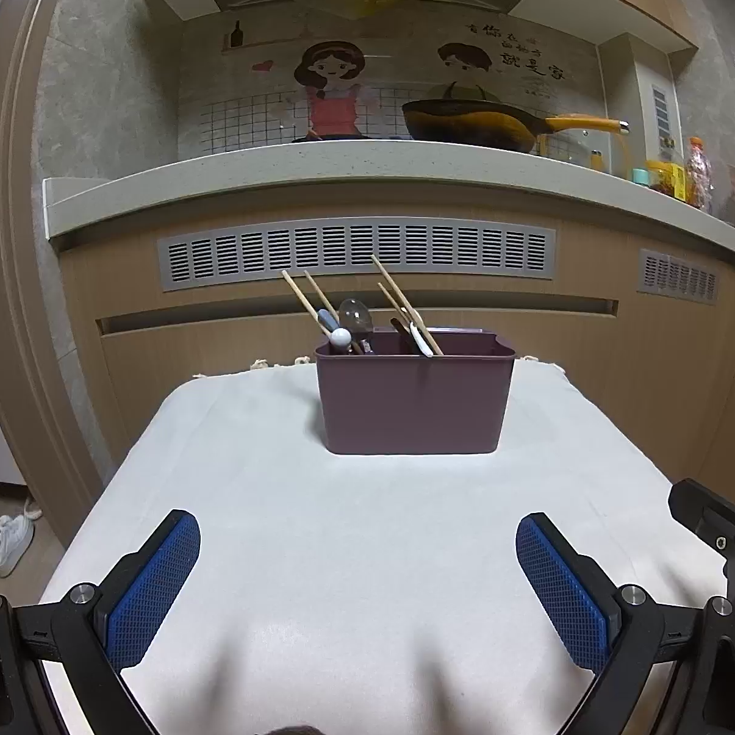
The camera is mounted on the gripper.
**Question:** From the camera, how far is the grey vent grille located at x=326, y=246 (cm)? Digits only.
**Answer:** 47.9

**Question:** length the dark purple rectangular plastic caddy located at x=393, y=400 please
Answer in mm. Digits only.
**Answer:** 177

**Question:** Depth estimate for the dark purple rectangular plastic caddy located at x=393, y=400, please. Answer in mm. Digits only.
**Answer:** 343

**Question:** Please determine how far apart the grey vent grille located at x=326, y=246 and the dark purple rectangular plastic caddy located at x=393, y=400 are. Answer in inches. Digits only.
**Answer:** 10.2

